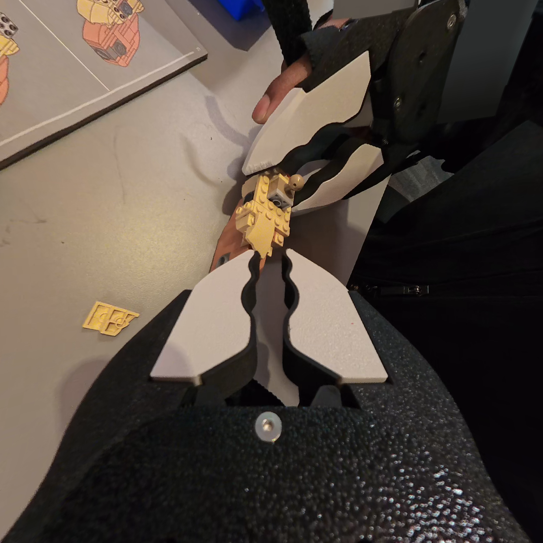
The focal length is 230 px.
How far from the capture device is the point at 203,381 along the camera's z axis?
6.2 cm

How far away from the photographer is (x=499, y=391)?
165mm

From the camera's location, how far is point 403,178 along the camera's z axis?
5.719 ft

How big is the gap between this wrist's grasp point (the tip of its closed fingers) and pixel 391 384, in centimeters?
9.7

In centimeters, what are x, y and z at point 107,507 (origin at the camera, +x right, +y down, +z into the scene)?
(-2.8, 4.0, 3.9)

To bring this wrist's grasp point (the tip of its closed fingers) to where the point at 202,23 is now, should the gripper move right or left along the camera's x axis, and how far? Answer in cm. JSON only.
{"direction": "left", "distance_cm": 6.0}

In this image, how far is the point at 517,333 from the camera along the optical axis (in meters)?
0.168

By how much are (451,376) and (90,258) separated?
281mm

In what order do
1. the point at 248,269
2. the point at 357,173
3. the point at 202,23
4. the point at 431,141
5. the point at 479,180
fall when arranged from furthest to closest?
the point at 431,141 → the point at 479,180 → the point at 202,23 → the point at 357,173 → the point at 248,269

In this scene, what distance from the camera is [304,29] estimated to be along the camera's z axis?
0.135 meters

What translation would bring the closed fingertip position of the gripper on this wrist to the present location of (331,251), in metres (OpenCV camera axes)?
(0.064, -0.011, 0.099)

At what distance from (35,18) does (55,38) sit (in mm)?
13

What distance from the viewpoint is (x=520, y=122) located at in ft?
0.857

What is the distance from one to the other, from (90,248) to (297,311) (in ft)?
0.454

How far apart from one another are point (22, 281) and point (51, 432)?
83mm

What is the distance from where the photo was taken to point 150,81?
0.169 m

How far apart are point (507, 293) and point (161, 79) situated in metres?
0.319

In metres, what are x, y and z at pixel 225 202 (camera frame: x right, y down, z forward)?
(-0.039, -0.058, 0.190)

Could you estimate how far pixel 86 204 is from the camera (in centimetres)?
14.4

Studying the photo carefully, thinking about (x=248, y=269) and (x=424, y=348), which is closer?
(x=248, y=269)

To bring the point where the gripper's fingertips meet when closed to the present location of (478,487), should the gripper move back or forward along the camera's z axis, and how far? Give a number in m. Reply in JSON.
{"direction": "back", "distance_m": 0.099}

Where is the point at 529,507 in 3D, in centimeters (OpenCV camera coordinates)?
(16.0, 14.6, 14.1)

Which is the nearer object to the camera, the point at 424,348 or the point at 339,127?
the point at 339,127

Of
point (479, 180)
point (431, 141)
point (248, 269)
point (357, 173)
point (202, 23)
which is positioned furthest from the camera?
point (431, 141)

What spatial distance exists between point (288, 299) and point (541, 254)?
21.5cm

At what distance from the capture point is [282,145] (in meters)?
0.138
